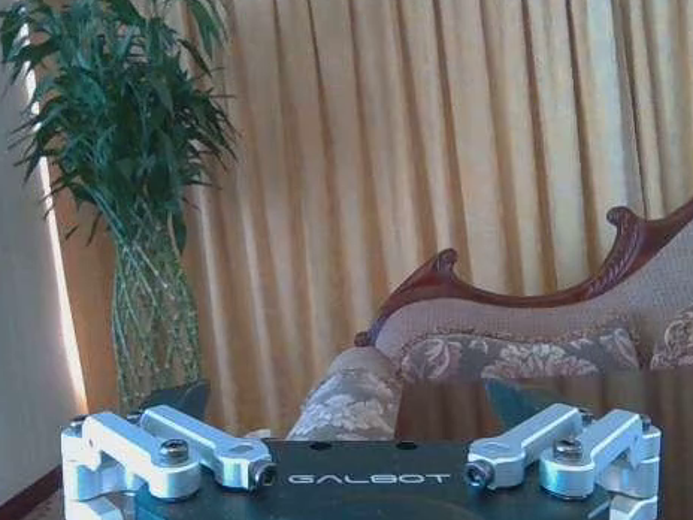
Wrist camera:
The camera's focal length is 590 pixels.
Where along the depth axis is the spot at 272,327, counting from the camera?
8.6 feet
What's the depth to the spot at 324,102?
8.2 feet
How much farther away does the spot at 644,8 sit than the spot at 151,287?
1.2 feet
